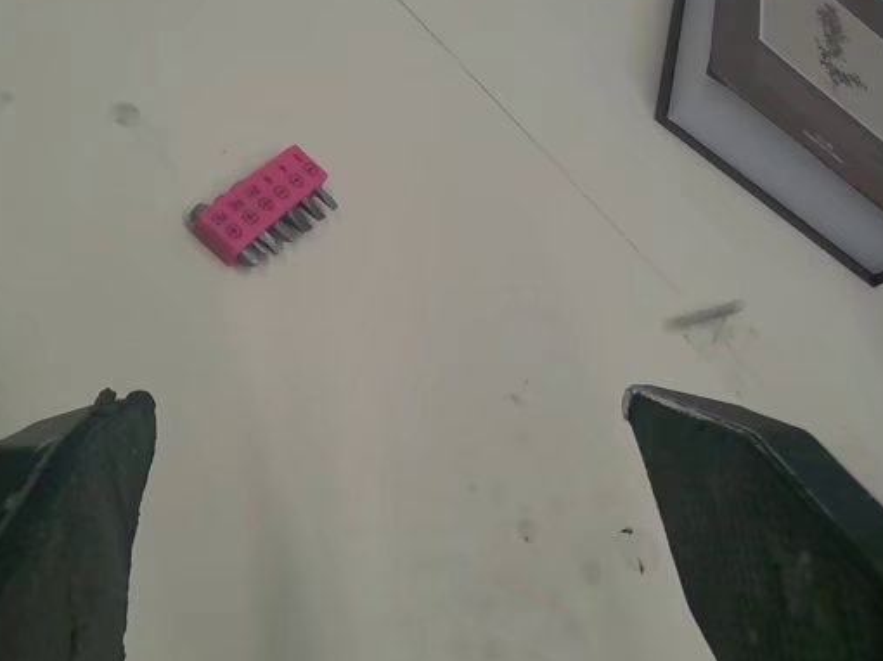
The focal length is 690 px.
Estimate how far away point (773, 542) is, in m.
0.07
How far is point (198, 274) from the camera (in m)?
0.19
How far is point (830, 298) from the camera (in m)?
0.35
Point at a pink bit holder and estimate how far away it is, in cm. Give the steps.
Position in the image: (272, 206)
Edges: (245, 179), (284, 242)
Size in pixels = sqrt((284 - 245)^2 + (242 - 179)^2) = 74 px
True size: about 2.2 cm
Distance = focal length * true size / size in pixels = 690 * 2.2 / 74 = 20.5 cm
